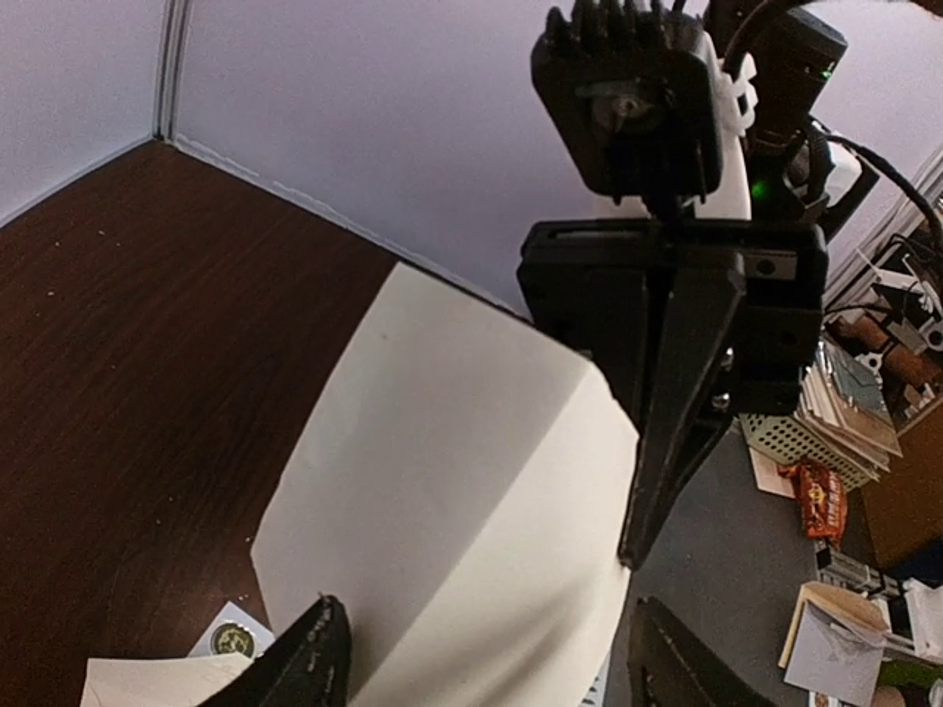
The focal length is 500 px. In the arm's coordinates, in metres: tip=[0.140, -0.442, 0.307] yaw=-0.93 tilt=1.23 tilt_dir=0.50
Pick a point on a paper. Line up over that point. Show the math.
Paper: at (187, 681)
Where the gripper would land: (489, 625)
Gap right in the image ≈ -0.103 m
Gap up in the image ≈ -0.006 m
Image right, in the arm's axes = (cos(yaw), sin(yaw)) = (cos(-0.93), sin(-0.93)) = (0.598, -0.802)
Image up, in the arm's axes = (-sin(yaw), cos(yaw)) = (0.802, 0.598)
Move = gap right · image right + gap up · image up = -0.103 · (0.598, -0.802) + (-0.006) · (0.802, 0.598) = (-0.066, 0.079) m
New position = tip + move = (0.140, -0.442) + (-0.066, 0.079) = (0.074, -0.363) m
Length of the move = √((-0.066)² + 0.079²) = 0.103 m
Already lined up (within 0.02 m)? 0.103 ≥ 0.02, so no
